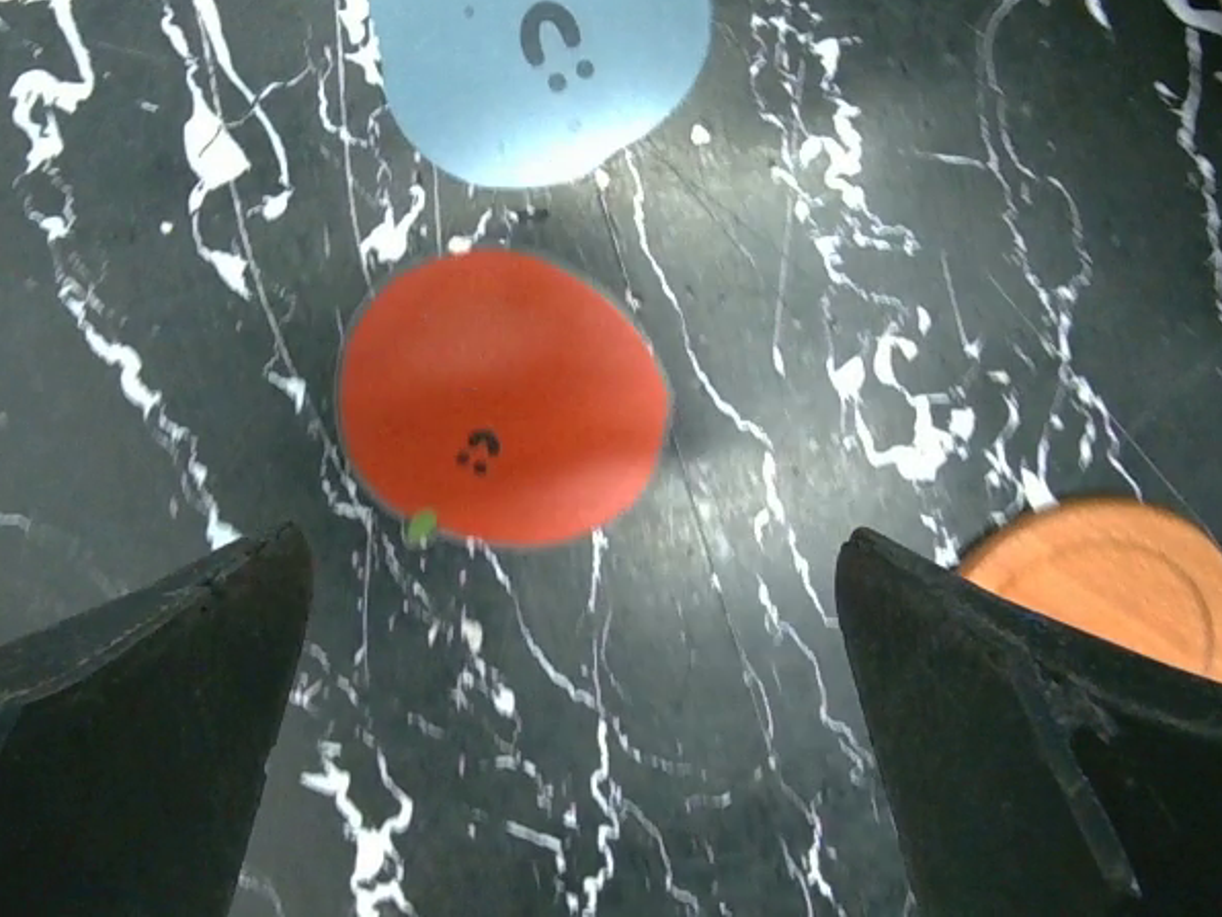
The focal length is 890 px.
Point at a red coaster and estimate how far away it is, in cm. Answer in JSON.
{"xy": [501, 388], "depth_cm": 23.3}
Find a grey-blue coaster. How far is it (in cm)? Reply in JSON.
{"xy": [544, 25], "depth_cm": 21.5}
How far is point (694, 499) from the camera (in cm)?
24.2
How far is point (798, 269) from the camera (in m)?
0.23
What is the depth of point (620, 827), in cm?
26.2
